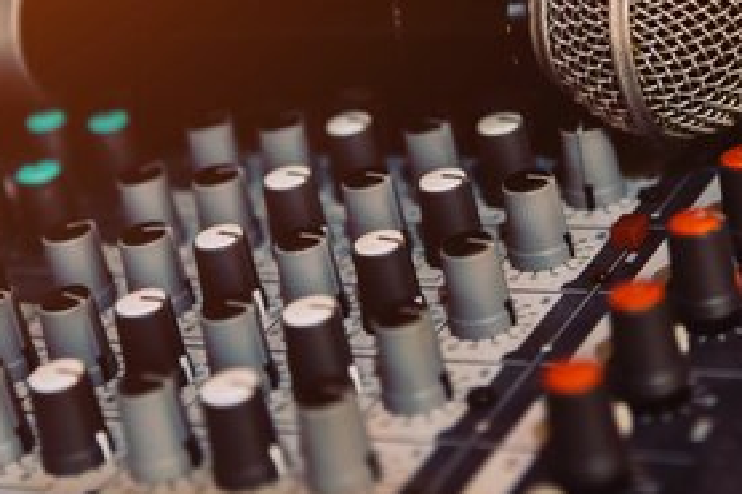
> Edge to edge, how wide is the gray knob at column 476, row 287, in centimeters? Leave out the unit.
1.0
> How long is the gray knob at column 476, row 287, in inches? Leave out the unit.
0.7
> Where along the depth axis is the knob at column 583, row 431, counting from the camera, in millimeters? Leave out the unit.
504
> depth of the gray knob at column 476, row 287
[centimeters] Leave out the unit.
55.2
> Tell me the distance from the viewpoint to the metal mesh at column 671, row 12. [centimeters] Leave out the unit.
56.9
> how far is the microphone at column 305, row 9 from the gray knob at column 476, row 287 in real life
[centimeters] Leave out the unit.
7.9
